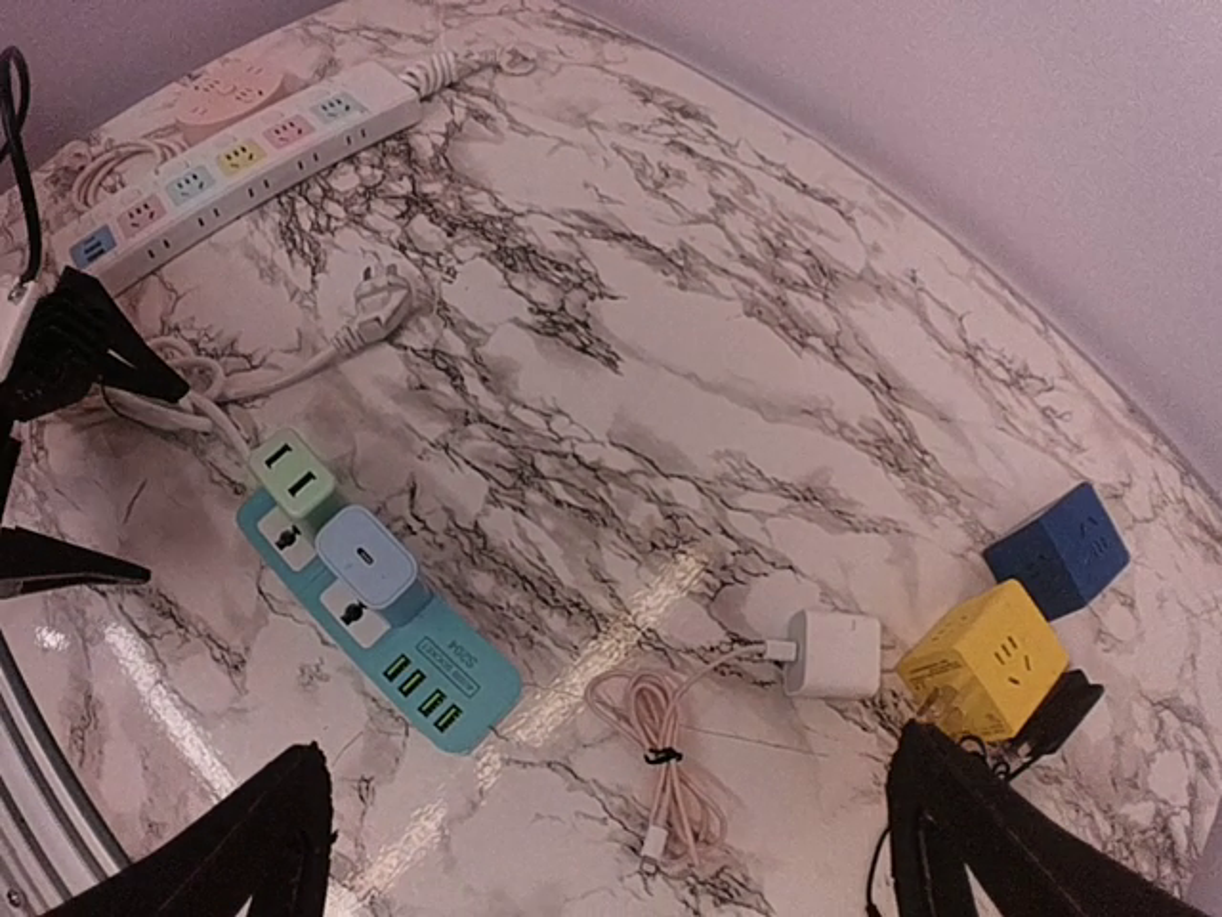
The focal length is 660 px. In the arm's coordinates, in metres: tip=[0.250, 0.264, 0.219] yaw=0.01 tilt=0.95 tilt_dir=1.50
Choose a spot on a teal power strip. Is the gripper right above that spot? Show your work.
Teal power strip: at (447, 679)
Where the gripper would land: (545, 781)
Error right in the picture ≈ -0.044 m
Error up in the picture ≈ 0.043 m
Picture right, in the arm's axes = (cos(yaw), sin(yaw)) = (cos(0.01), sin(0.01)) = (1.000, 0.010)
Picture up, in the arm's axes = (-sin(yaw), cos(yaw)) = (-0.010, 1.000)
Move = error right · picture right + error up · picture up = -0.044 · (1.000, 0.010) + 0.043 · (-0.010, 1.000) = (-0.044, 0.043) m
Target = tip + move = (0.250, 0.264) + (-0.044, 0.043) = (0.206, 0.307) m
Length of the move = √((-0.044)² + 0.043²) = 0.062 m
Lined up (within 0.02 m)? 0.062 ≥ 0.02, so no
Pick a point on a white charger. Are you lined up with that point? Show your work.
White charger: at (837, 667)
Where the gripper would land: (545, 781)
Error right in the picture ≈ 0.136 m
Error up in the picture ≈ 0.049 m
Picture right, in the arm's axes = (cos(yaw), sin(yaw)) = (cos(0.01), sin(0.01)) = (1.000, 0.010)
Picture up, in the arm's axes = (-sin(yaw), cos(yaw)) = (-0.010, 1.000)
Move = error right · picture right + error up · picture up = 0.136 · (1.000, 0.010) + 0.049 · (-0.010, 1.000) = (0.136, 0.050) m
Target = tip + move = (0.250, 0.264) + (0.136, 0.050) = (0.386, 0.314) m
Length of the move = √(0.136² + 0.050²) = 0.145 m
Lined up (within 0.02 m)? 0.145 ≥ 0.02, so no
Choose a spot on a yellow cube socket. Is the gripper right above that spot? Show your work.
Yellow cube socket: at (990, 660)
Where the gripper would land: (545, 781)
Error right in the picture ≈ 0.206 m
Error up in the picture ≈ 0.040 m
Picture right, in the arm's axes = (cos(yaw), sin(yaw)) = (cos(0.01), sin(0.01)) = (1.000, 0.010)
Picture up, in the arm's axes = (-sin(yaw), cos(yaw)) = (-0.010, 1.000)
Move = error right · picture right + error up · picture up = 0.206 · (1.000, 0.010) + 0.040 · (-0.010, 1.000) = (0.206, 0.042) m
Target = tip + move = (0.250, 0.264) + (0.206, 0.042) = (0.456, 0.306) m
Length of the move = √(0.206² + 0.042²) = 0.210 m
Lined up (within 0.02 m)? 0.210 ≥ 0.02, so no
